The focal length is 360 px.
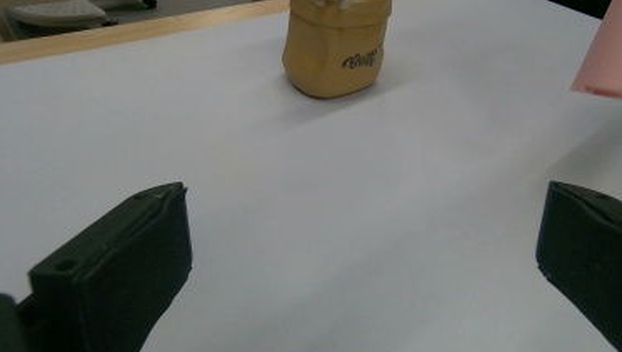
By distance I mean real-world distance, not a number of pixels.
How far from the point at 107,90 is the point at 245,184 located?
15.4 centimetres

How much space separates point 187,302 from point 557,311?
0.180m

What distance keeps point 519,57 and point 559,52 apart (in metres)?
0.060

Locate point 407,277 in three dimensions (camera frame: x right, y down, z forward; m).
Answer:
(0.050, 0.052, 0.184)

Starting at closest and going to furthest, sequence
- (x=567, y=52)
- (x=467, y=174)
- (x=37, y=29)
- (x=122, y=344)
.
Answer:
(x=122, y=344)
(x=467, y=174)
(x=567, y=52)
(x=37, y=29)

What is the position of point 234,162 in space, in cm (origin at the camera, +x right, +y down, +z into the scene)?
(-5.0, -0.9, 23.9)

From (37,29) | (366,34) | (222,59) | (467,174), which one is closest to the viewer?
(467,174)

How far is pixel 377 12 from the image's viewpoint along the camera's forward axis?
263 mm

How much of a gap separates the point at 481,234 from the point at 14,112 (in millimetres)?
325

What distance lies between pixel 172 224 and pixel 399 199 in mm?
167

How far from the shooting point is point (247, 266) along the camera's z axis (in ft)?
0.608

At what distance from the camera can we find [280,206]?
0.215m

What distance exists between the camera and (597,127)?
29.2 cm

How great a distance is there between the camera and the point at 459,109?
0.300 m

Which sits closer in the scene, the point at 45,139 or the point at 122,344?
the point at 122,344

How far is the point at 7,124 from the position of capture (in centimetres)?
25.5

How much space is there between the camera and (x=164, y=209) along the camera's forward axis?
0.077 m

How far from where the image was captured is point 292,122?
0.274 meters

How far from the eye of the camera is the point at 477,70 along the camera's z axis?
0.351 meters

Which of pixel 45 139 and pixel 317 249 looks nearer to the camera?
pixel 317 249

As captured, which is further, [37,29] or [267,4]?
[37,29]

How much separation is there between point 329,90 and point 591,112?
23.5cm

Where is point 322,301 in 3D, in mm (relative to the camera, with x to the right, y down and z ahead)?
(6, 60, 173)
